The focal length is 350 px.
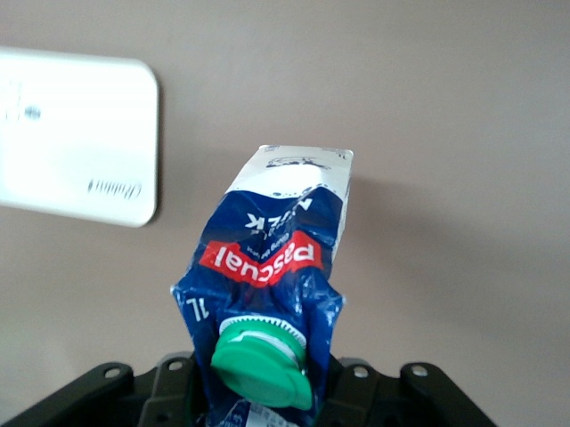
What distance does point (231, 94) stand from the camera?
1.439ft

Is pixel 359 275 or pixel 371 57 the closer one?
pixel 371 57

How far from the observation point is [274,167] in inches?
7.83

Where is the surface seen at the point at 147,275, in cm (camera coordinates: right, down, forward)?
(-21.5, 9.3, 52.7)

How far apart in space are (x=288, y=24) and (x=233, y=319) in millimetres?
392

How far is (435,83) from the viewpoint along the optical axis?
0.391 metres

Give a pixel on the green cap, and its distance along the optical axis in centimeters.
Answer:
(260, 363), 10.7 centimeters

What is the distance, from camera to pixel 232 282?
121 mm

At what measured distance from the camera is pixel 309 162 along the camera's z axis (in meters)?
0.209

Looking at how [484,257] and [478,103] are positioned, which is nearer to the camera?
[478,103]

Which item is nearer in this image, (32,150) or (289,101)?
(289,101)

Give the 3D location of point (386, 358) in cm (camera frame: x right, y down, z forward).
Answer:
(14.1, 20.4, 48.6)

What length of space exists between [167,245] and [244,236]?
39.9cm

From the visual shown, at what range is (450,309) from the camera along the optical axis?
45.1 centimetres

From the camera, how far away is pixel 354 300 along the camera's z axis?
473 millimetres

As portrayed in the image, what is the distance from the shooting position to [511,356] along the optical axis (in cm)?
45.0

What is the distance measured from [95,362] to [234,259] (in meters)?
0.605

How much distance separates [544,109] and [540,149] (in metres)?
0.043
